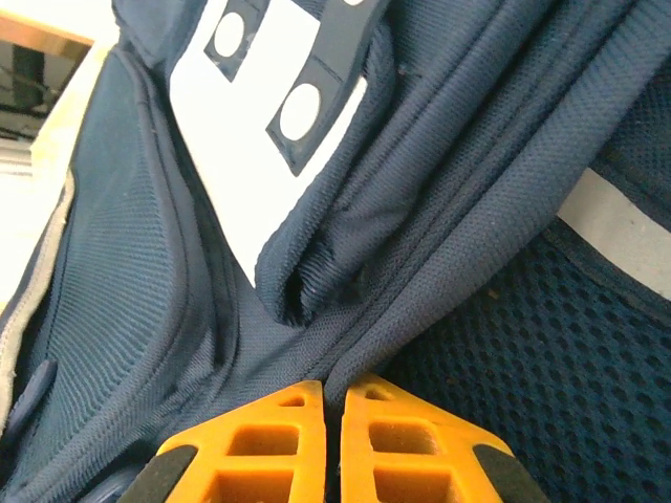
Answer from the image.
> Which is the more distant of the surface at column 178, row 140 and the surface at column 362, row 261?
surface at column 178, row 140
> Depth estimate for the surface at column 390, row 17, please. Measure in centimetres. Just the number.
8.5
> Estimate depth: the surface at column 489, row 87. Measure in centimetres. Just the number.
7.2
> What is the depth value of the surface at column 219, row 291 in centimetres? Just the number.
11.8
> Camera-to-surface at column 458, row 286 range in centimetres? Just the number.
7.6
> Report the depth value at the surface at column 36, row 221. Measure in centimetres. Just the number.
63.2
> How far do you reckon the surface at column 178, row 140 is from the surface at column 458, row 286 in centimetres? Just the number.
12.2
